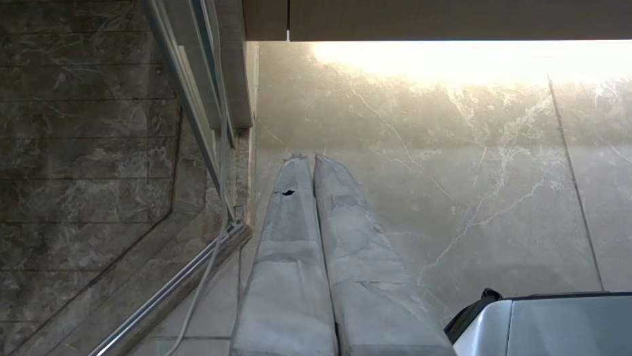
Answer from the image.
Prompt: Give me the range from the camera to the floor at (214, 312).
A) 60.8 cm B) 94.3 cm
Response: A

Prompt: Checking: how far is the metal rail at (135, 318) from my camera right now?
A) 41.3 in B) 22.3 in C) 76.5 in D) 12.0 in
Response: B

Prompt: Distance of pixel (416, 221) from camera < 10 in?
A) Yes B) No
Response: B

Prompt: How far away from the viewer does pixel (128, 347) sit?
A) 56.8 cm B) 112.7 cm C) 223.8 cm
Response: A

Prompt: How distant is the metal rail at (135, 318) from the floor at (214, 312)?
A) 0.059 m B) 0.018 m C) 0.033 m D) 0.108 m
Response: D

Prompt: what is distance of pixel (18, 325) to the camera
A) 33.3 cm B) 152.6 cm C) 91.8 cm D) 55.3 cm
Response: D

